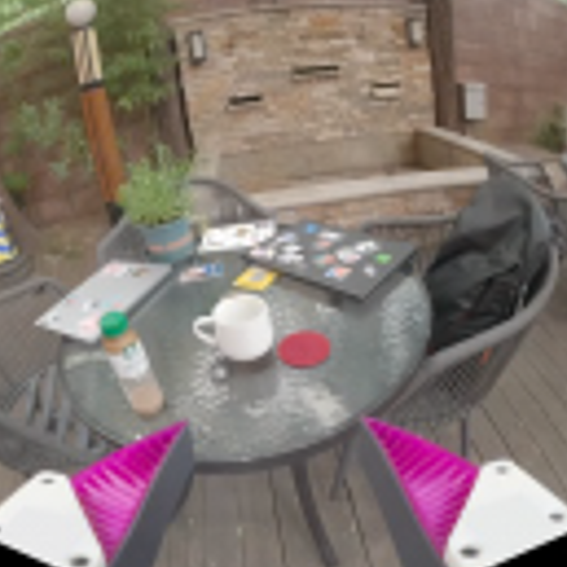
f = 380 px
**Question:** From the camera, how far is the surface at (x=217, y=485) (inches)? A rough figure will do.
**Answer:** 45 in from the camera.

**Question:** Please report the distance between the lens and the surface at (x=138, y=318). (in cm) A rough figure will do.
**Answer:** Around 79 cm.

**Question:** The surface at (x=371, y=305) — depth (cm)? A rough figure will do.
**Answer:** About 74 cm.

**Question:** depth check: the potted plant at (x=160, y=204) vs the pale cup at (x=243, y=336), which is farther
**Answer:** The potted plant.

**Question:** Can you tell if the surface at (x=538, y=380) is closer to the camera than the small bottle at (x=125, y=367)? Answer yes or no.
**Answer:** no

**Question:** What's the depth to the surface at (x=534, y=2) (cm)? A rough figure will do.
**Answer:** Its depth is about 320 cm.

